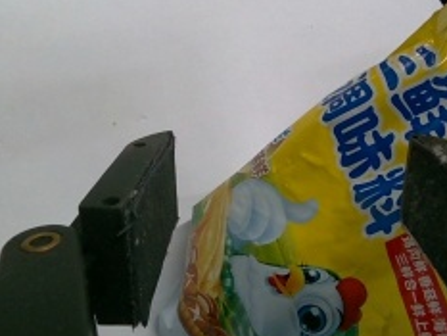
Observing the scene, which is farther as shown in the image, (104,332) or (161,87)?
(161,87)

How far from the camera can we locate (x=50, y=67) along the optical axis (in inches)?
8.78

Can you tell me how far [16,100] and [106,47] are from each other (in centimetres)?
6.3

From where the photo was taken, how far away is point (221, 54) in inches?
11.57

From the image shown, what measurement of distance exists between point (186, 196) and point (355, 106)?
0.118 m

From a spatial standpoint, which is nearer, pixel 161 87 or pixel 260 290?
pixel 260 290

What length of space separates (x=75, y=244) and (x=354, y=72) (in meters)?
0.355

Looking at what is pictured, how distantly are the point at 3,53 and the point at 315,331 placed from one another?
194 mm

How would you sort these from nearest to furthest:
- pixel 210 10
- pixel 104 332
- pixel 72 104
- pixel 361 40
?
pixel 104 332
pixel 72 104
pixel 210 10
pixel 361 40

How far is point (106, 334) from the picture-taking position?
0.190 m

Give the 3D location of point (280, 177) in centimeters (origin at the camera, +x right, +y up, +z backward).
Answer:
(2.2, -0.4, -16.1)

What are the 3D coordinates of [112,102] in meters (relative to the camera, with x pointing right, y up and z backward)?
(-0.061, 0.036, -0.234)

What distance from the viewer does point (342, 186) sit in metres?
0.148

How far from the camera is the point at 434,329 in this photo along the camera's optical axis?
11.1cm

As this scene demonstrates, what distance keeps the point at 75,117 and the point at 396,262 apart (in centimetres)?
16.9

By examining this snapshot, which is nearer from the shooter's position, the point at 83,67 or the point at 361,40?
the point at 83,67

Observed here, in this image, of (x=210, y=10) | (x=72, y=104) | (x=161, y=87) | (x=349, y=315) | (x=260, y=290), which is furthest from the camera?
(x=210, y=10)

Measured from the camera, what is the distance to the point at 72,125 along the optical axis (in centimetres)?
21.7

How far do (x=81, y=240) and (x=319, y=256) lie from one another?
0.095 metres

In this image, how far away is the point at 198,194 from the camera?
0.793ft

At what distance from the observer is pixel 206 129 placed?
0.860ft

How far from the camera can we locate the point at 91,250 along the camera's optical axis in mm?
73

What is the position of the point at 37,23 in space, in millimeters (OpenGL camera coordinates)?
(-100, 78, -228)
